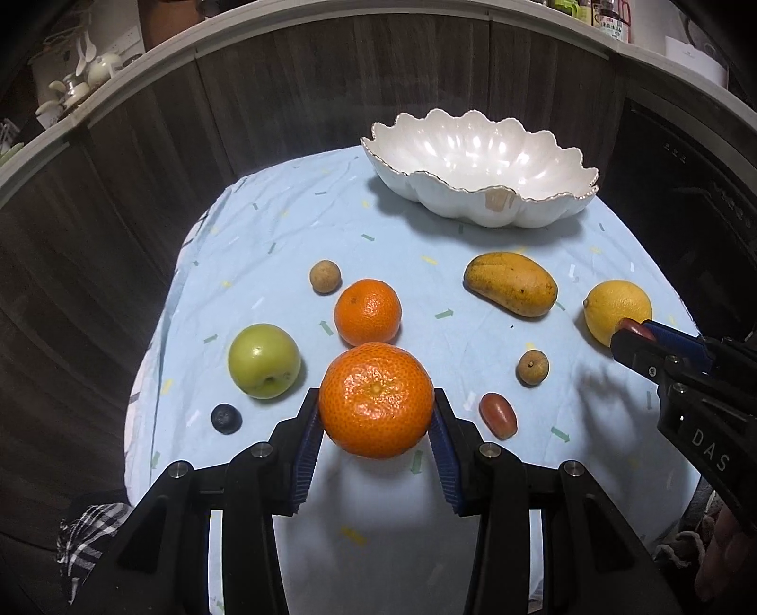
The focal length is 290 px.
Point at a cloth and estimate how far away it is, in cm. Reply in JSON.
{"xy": [377, 541], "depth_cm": 12.6}
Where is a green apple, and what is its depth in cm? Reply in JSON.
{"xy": [264, 355], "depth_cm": 16.2}
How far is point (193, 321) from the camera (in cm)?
23.1
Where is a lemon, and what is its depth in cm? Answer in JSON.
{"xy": [613, 300], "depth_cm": 15.6}
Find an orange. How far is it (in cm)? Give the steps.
Location: (377, 391)
Opposite edges: (322, 382), (430, 418)
Size in pixels = √((430 − 322)² + (418 − 382)²) = 114 px
True size ≈ 4.0 cm
Depth = focal length × true size ÷ size in pixels = 290 × 4.0 ÷ 114 = 10.2 cm
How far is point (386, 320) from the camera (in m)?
0.185
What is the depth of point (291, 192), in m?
0.351
